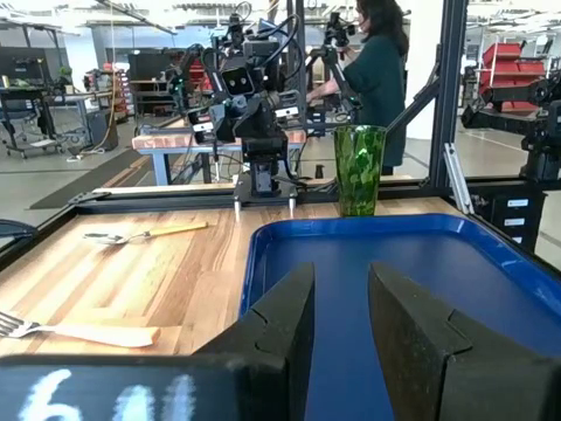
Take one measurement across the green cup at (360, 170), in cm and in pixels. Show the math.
Physical size: about 7.7 cm
Opposite edges: (337, 170), (380, 170)
Apparent size = 380 - 337 = 43 px
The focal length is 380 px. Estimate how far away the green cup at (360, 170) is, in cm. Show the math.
Distance from the camera = focal length * physical size / apparent size = 380 * 7.7 / 43 = 68.0 cm
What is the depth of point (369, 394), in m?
0.310
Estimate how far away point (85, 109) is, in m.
4.842
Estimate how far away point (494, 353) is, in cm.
5.8
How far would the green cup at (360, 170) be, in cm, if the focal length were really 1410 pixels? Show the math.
Distance from the camera = focal length * physical size / apparent size = 1410 * 7.7 / 43 = 252.5 cm
